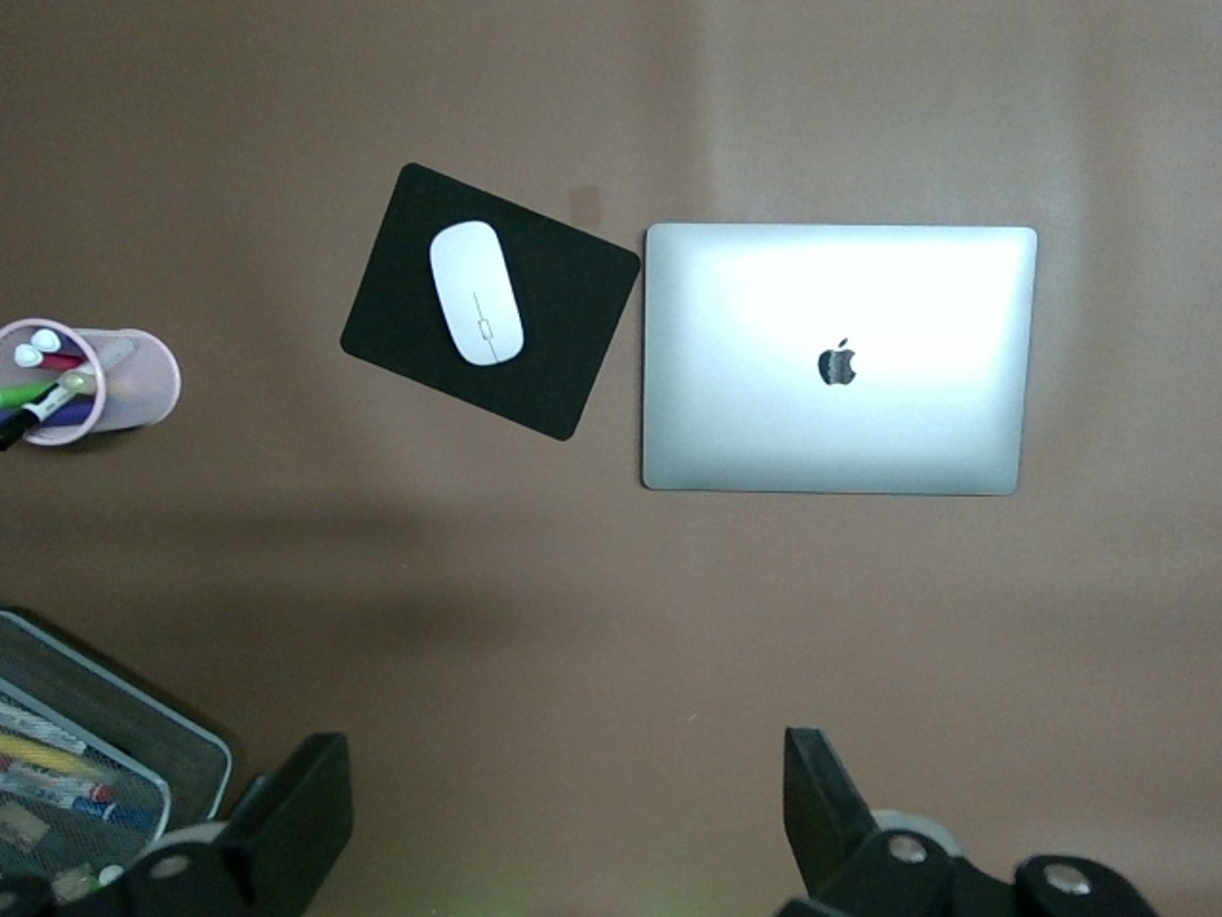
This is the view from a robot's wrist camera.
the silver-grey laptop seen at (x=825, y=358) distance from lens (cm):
59
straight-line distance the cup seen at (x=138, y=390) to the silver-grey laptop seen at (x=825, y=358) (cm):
54
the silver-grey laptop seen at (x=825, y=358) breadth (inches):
8
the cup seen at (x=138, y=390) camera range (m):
0.57
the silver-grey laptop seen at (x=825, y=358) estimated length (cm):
30
